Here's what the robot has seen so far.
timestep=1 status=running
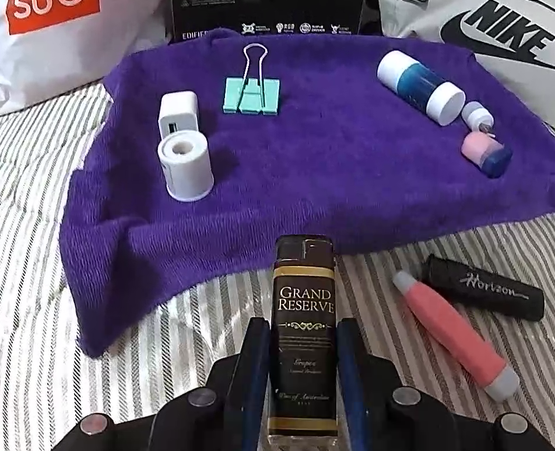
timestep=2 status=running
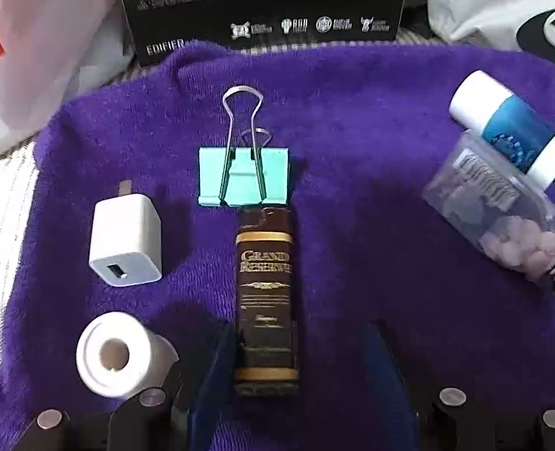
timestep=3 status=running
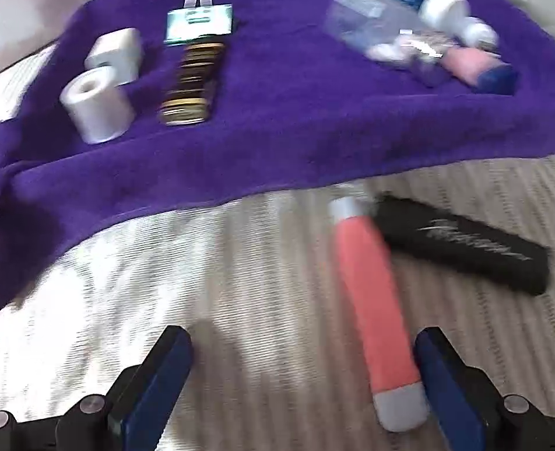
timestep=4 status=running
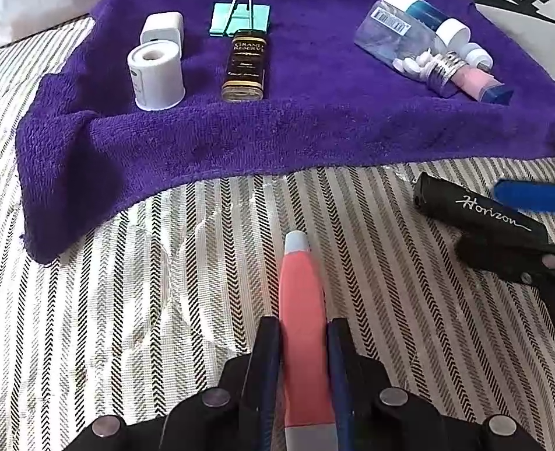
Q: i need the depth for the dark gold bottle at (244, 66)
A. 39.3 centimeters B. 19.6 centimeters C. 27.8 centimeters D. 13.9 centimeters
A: B
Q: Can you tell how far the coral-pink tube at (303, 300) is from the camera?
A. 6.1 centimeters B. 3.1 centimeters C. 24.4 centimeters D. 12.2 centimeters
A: D
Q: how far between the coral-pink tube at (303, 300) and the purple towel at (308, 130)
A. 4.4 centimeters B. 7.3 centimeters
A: B
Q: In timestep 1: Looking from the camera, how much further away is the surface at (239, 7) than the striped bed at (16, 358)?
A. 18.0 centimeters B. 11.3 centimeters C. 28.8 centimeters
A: A
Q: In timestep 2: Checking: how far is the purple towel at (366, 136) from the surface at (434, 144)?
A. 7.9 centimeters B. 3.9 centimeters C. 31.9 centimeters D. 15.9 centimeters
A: B
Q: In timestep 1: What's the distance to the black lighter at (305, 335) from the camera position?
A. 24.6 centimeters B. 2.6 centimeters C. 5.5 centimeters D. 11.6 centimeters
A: D
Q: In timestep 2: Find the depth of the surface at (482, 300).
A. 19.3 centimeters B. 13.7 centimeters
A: B
